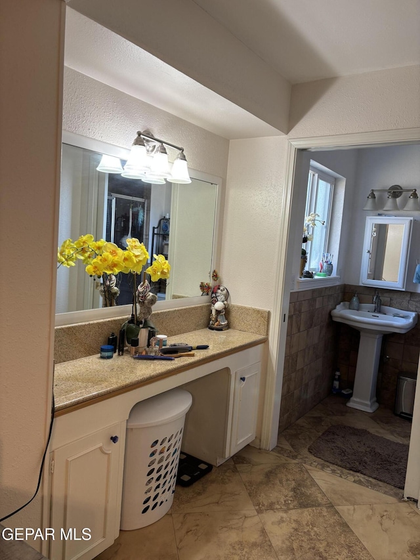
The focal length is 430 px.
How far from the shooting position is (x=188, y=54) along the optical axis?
74.4 inches

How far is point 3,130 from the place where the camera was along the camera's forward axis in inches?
50.9

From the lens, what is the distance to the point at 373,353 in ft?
12.4

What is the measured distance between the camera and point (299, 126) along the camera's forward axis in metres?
2.70

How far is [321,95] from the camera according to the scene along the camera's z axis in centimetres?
261

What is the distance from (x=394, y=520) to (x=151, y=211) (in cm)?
215

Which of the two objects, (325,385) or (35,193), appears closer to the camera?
(35,193)

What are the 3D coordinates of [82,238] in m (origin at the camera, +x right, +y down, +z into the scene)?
(-0.61, -0.20, 2.04)

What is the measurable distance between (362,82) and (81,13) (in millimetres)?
1669

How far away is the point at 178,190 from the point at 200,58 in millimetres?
819

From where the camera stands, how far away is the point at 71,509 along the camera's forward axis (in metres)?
1.62

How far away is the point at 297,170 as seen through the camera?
2.79 metres

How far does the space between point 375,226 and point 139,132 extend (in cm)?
268

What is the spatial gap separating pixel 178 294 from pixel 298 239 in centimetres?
106

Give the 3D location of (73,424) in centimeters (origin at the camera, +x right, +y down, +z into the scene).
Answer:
(-51, 54, 159)

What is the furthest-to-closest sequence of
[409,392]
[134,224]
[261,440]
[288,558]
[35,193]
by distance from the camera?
[409,392]
[261,440]
[134,224]
[288,558]
[35,193]

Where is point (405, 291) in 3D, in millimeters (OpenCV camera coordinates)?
(1783, 102, 3906)

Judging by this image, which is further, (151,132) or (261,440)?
(261,440)

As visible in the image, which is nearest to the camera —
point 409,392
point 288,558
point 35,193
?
point 35,193

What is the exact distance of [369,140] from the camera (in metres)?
2.46

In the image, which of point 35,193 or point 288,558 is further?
point 288,558

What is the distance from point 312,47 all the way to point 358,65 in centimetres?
33

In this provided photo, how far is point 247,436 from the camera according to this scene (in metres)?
2.85
